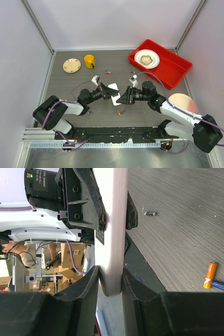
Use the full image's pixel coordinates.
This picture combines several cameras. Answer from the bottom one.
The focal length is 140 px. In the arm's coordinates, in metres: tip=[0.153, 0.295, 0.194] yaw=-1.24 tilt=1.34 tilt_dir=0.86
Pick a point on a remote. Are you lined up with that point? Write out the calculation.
Remote: at (113, 231)
Where the gripper would land, going straight down: (206, 269)
Gap right in the picture ≈ 0.053 m, ignoring height (the point only appears left of the landing spot because of the viewpoint)
Gap up in the picture ≈ 0.025 m
Picture right, in the arm's axes = (cos(yaw), sin(yaw)) = (cos(-1.24), sin(-1.24)) = (0.325, -0.946)
Picture up, in the arm's axes = (-sin(yaw), cos(yaw)) = (0.946, 0.325)
Move = gap right × picture right + gap up × picture up = 0.053 × (0.325, -0.946) + 0.025 × (0.946, 0.325) = (0.041, -0.042) m
New position = tip + move = (0.153, 0.295) + (0.041, -0.042) = (0.194, 0.253) m
Distance to move = √(0.041² + (-0.042)²) = 0.059 m
Lined up (within 0.02 m)? 0.059 ≥ 0.02, so no
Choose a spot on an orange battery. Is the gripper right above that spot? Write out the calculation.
Orange battery: at (209, 275)
Where the gripper would land, going straight down: (206, 269)
Gap right in the picture ≈ 0.004 m
Gap up in the picture ≈ -0.010 m
Picture right, in the arm's axes = (cos(yaw), sin(yaw)) = (cos(-1.24), sin(-1.24)) = (0.325, -0.946)
Picture up, in the arm's axes = (-sin(yaw), cos(yaw)) = (0.946, 0.325)
Move = gap right × picture right + gap up × picture up = 0.004 × (0.325, -0.946) + (-0.010) × (0.946, 0.325) = (-0.008, -0.007) m
New position = tip + move = (0.153, 0.295) + (-0.008, -0.007) = (0.145, 0.288) m
Distance to move = √((-0.008)² + (-0.007)²) = 0.011 m
Lined up (within 0.02 m)? 0.011 < 0.02, so yes
